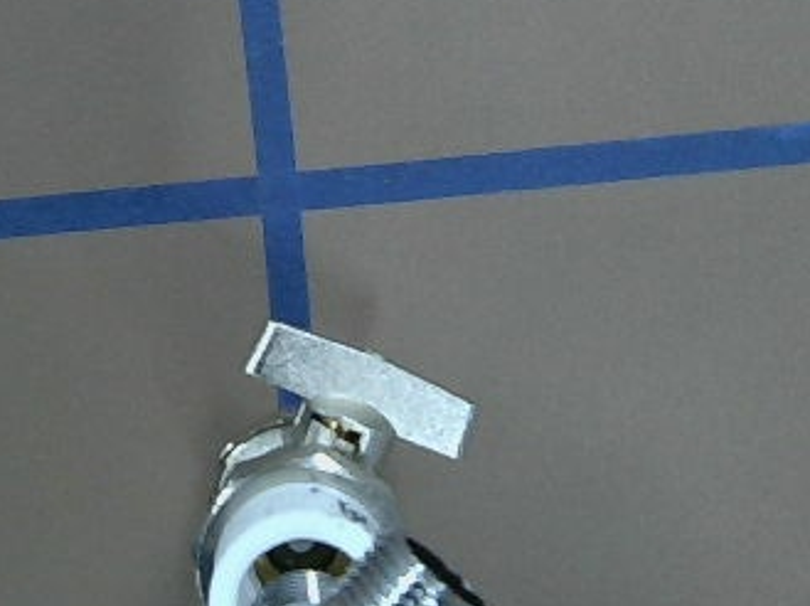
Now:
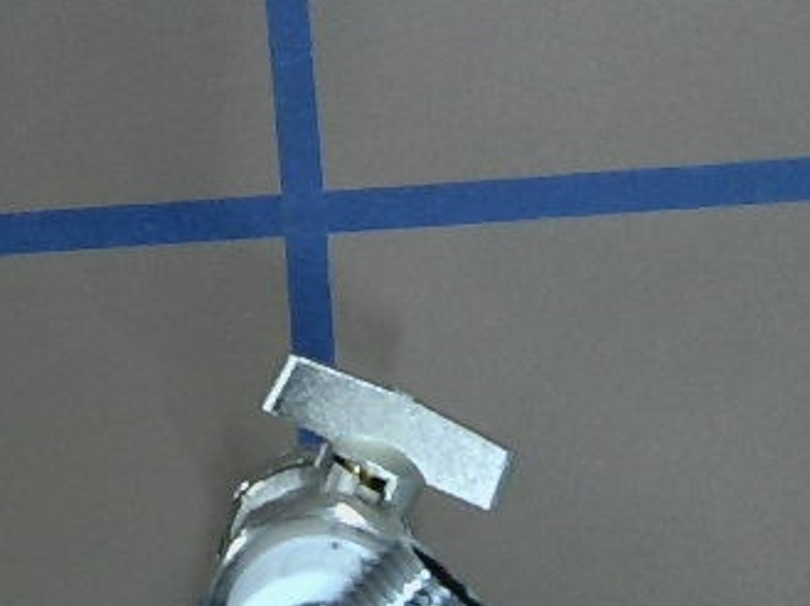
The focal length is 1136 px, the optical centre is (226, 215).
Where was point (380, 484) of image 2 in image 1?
[355, 436]
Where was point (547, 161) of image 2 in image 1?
[506, 138]
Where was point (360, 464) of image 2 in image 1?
[336, 419]
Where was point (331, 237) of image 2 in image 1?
[304, 215]
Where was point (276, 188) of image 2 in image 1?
[253, 170]
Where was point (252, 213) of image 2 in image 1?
[230, 193]
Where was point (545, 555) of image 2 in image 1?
[512, 508]
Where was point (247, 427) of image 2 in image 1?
[231, 392]
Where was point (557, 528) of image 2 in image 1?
[523, 482]
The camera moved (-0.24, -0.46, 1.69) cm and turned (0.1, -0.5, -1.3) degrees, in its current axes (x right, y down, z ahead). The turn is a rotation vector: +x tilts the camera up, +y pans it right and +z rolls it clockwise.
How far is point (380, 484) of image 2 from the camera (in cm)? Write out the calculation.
Match in image 1: (355, 436)
Lens distortion: small
Corrected for the turn = (355, 436) rotated by (-0.1, 0.5, 1.3) degrees = (360, 441)
Disparity in y = 441 − 484 = -43 px
Pixels from centre = 441 − 215 = 226 px
Depth = (focal length × move down − pixels from centre × move ahead) ÷ disparity = (1136 × (-0.46) − 226 × 1.69) ÷ (-43) = (-522.56 − 381.94) ÷ (-43) = -904.5 ÷ (-43) = 21.0 cm
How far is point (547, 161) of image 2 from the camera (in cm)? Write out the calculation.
Match in image 1: (506, 138)
Lens distortion: small
Corrected for the turn = (506, 138) rotated by (-0.1, 0.5, 1.3) degrees = (518, 146)
Disparity in x = 518 − 547 = -29 px
Pixels from centre = 518 − 226 = 292 px
Depth = (focal length × move right − pixels from centre × move ahead) ÷ disparity = (1136 × (-0.24) − 292 × 1.69) ÷ (-29) = (-272.64 − 493.48) ÷ (-29) = -766.12 ÷ (-29) = 26.4 cm
